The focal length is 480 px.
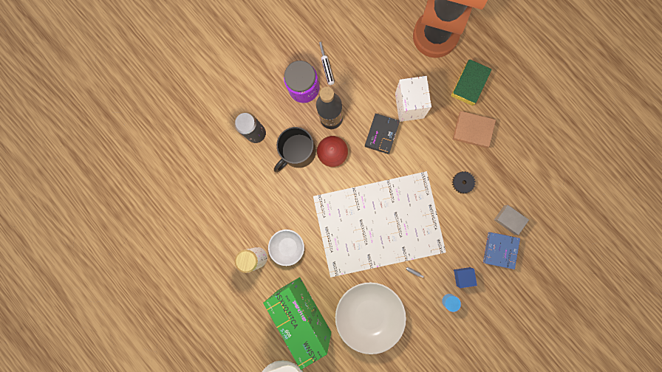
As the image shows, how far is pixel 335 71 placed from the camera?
4.129ft

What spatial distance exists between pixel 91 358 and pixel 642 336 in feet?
4.490

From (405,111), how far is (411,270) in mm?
391

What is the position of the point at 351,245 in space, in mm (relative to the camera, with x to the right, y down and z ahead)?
(51, 151, 1219)

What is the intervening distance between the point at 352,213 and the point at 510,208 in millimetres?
388

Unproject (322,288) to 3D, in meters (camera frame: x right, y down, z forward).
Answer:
(-0.021, 0.258, 1.213)

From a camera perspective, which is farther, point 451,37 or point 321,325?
point 451,37

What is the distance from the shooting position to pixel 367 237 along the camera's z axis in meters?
1.219

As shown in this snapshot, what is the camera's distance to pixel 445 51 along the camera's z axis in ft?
3.988

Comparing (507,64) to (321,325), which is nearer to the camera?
(321,325)

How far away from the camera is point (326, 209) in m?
1.229

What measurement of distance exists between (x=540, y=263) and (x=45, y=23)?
1.445 meters

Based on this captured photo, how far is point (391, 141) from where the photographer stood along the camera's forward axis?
1205 millimetres

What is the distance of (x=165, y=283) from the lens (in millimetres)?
1232

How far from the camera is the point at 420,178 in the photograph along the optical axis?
4.019 ft

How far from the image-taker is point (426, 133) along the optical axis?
1.234 metres

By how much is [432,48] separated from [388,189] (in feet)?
1.226

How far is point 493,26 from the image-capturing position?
1.250 metres

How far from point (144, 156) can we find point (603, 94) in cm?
119.2

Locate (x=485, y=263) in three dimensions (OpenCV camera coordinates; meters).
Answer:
(0.378, 0.190, 1.181)
